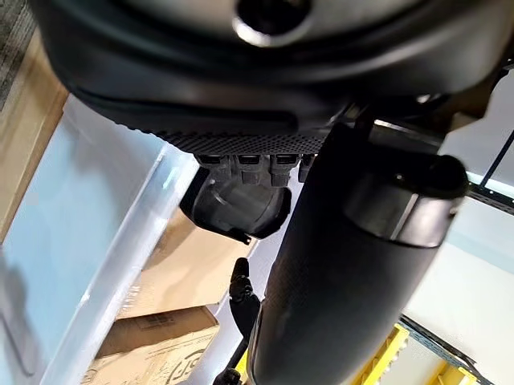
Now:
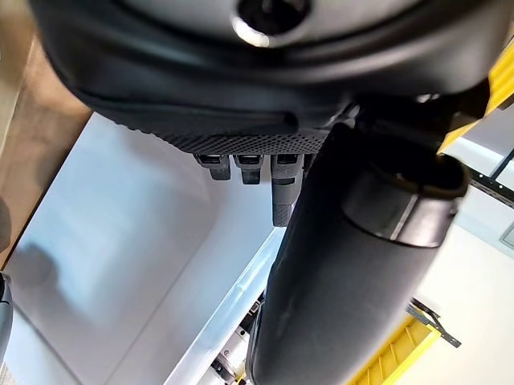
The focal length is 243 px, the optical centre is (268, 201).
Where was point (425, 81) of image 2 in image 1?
on the gripper
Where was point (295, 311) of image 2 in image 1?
on the gripper
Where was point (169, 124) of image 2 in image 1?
on the gripper
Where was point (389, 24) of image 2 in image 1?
on the gripper
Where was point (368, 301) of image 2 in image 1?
on the gripper
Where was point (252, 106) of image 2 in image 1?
on the gripper
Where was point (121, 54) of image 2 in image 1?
on the gripper
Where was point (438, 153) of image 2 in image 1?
on the gripper
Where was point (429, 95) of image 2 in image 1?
on the gripper
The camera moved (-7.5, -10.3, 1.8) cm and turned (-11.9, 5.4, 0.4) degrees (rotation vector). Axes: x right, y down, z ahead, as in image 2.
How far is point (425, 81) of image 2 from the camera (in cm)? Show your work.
In image 1: it moves with the camera, so can't triangulate
Depth ≈ 4.8 cm
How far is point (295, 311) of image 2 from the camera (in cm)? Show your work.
In image 1: it moves with the camera, so can't triangulate
Depth ≈ 7.3 cm
